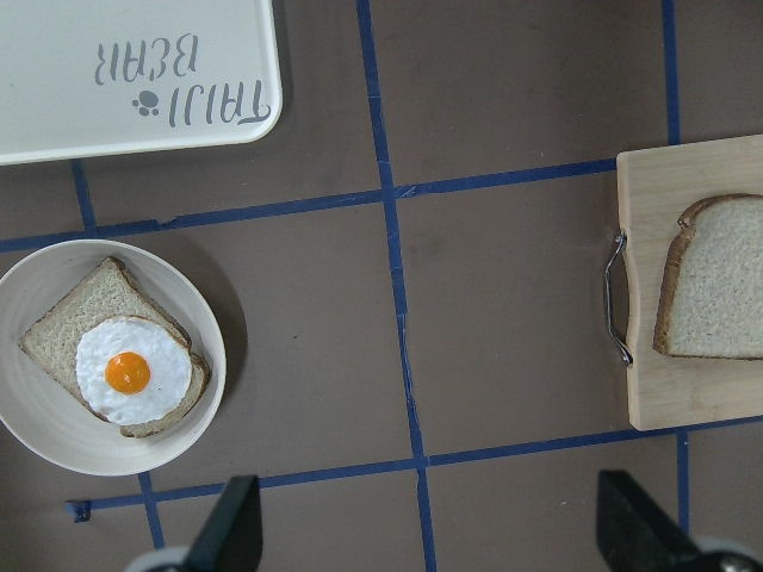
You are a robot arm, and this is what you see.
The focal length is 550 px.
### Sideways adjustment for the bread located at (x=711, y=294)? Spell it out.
two hundred fifty-two millimetres right

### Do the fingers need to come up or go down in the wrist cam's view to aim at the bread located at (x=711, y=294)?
up

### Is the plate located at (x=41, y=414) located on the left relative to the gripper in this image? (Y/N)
Y

